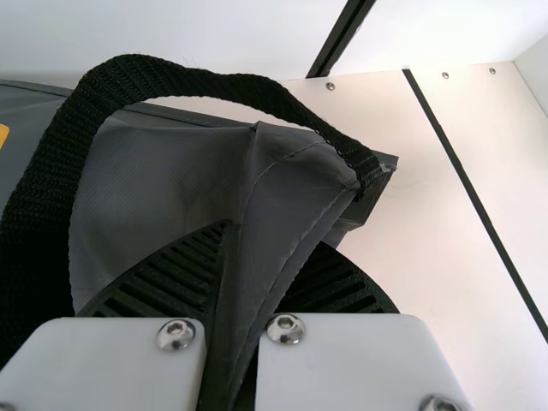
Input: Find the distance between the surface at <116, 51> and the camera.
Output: Roughly 34.4 cm.
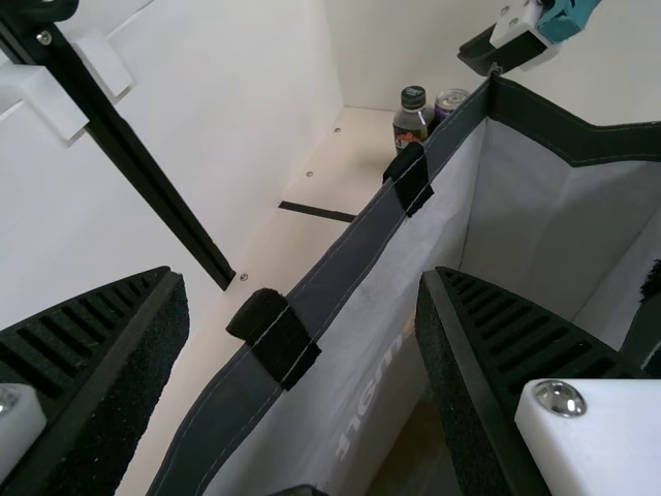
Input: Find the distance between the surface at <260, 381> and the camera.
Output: Roughly 18.1 cm.
